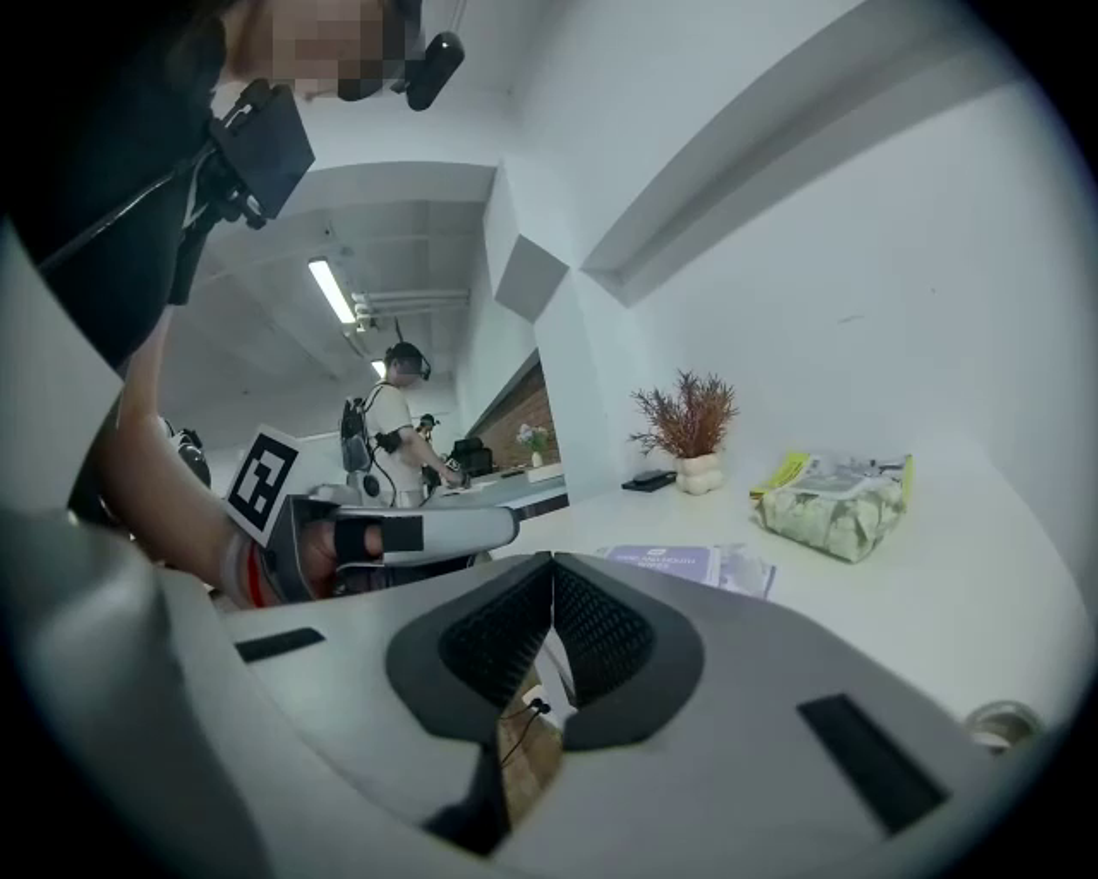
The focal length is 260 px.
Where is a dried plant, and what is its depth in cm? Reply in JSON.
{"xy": [692, 419], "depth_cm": 49.5}
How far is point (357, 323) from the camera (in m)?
2.794
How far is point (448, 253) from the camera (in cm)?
241.8
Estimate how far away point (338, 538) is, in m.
0.116
